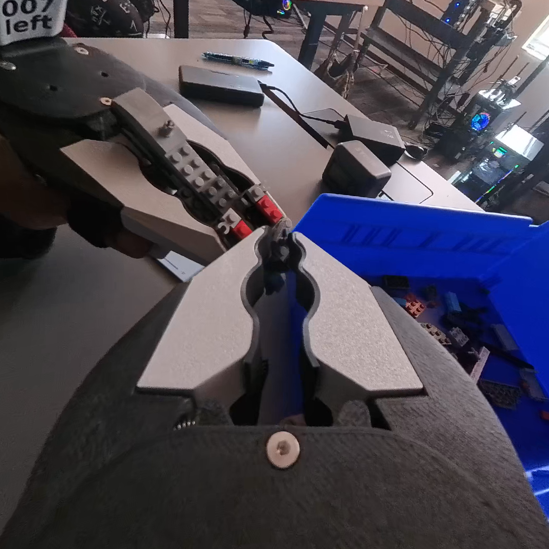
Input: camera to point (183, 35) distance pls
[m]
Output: About 1.758 metres.
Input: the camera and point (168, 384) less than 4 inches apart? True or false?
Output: true
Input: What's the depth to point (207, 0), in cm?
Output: 294.1 centimetres, roughly.
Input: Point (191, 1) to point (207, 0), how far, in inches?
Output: They're about 10.9 inches apart.
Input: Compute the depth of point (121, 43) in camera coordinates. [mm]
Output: 449 millimetres from the camera.
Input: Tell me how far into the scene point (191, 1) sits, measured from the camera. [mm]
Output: I'd say 2783 millimetres.
